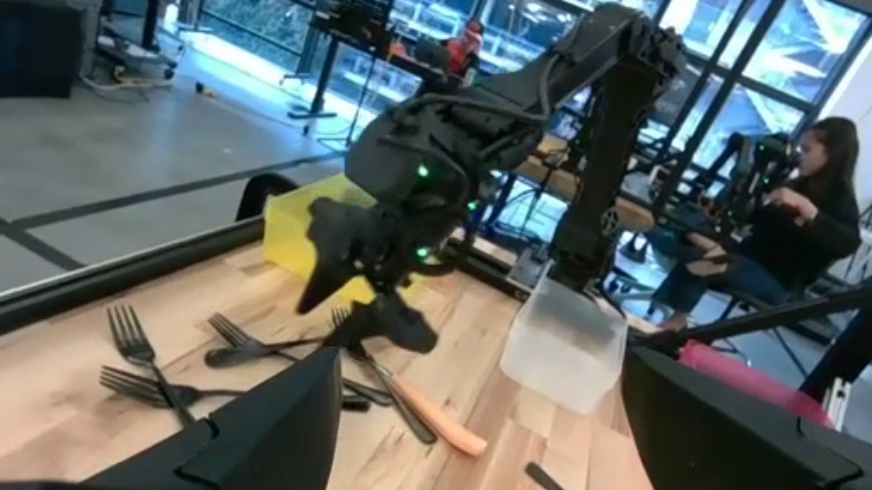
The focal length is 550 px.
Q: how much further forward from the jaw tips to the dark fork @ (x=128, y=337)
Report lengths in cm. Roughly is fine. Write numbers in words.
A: thirty centimetres
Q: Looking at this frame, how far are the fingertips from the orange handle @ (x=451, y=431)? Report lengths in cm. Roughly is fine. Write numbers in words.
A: thirty-nine centimetres
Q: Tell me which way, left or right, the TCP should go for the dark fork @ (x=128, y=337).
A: left
